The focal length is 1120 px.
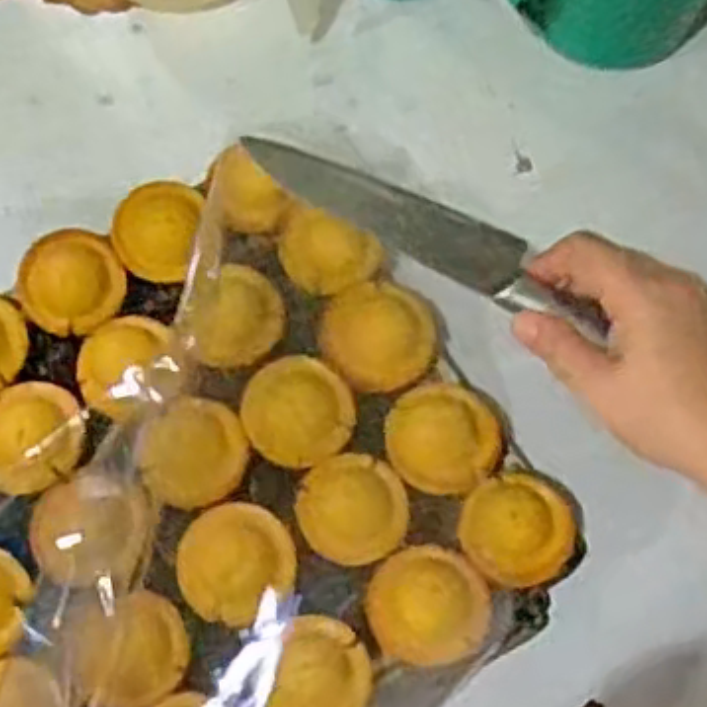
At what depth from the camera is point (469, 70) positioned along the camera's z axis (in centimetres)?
77.4

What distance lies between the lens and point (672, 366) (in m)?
0.499

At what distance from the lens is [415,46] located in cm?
77.8

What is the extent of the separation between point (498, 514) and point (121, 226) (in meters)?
0.279

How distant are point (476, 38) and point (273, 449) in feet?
1.114

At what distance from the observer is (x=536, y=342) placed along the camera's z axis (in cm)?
55.2

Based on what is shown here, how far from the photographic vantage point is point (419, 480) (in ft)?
2.077

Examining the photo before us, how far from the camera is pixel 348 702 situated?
60.2 centimetres

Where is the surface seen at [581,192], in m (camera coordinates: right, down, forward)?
(0.152, -0.107, 0.747)

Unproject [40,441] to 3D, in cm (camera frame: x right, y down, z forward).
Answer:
(-17.8, 5.0, 63.4)

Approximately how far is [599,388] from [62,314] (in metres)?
0.321

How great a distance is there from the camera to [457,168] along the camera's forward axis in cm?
74.9

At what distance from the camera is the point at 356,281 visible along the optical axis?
2.227 ft

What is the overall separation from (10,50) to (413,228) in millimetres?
360

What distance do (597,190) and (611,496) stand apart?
0.205 m

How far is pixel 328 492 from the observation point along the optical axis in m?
0.633

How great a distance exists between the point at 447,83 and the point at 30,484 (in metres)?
0.387

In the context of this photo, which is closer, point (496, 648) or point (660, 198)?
point (496, 648)

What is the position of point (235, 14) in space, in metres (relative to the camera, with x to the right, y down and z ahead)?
(-0.082, -0.238, 0.769)

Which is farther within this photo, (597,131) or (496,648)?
(597,131)

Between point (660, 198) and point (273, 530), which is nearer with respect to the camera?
point (273, 530)
